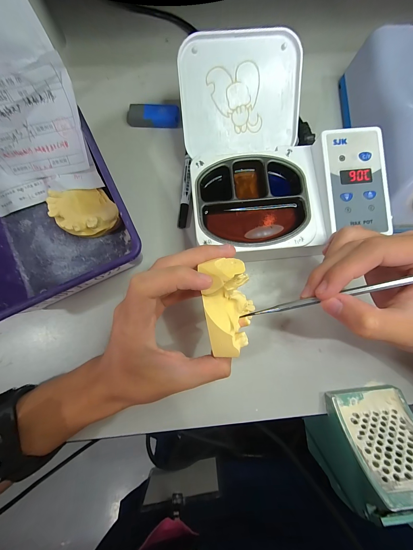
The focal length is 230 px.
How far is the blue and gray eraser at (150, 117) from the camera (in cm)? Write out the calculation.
Edge pixels: (126, 116), (180, 116)
Physical size ≈ 6.7 cm
Size in the image = 180 - 126 = 54 px
Distance = focal length * physical size / size in the image = 230 * 6.7 / 54 = 28.5 cm
